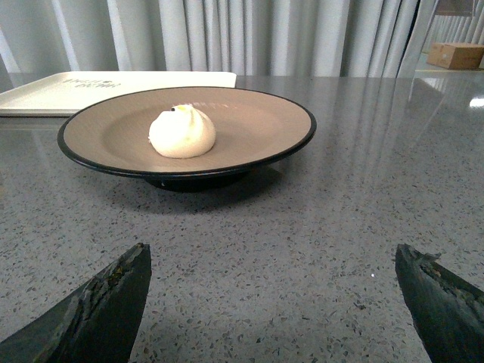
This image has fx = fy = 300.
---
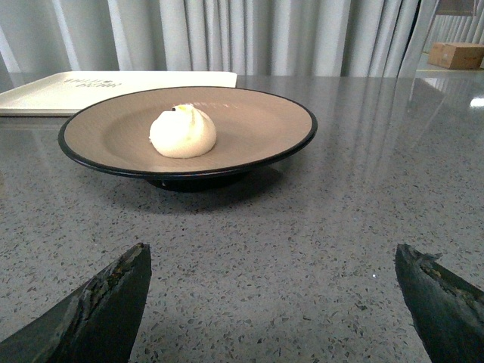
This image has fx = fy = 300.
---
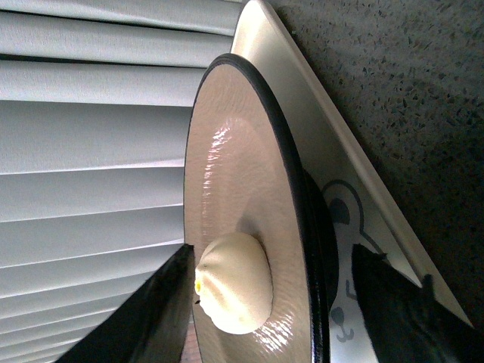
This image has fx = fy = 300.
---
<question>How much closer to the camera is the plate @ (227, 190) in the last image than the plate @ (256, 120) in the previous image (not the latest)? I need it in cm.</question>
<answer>8.4 cm</answer>
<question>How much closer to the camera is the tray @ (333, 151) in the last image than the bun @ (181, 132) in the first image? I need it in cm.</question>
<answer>10.3 cm</answer>
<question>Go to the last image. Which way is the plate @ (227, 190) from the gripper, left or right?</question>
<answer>Left</answer>
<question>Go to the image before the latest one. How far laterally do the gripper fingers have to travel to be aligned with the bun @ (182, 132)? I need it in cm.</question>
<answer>5.7 cm to the left</answer>
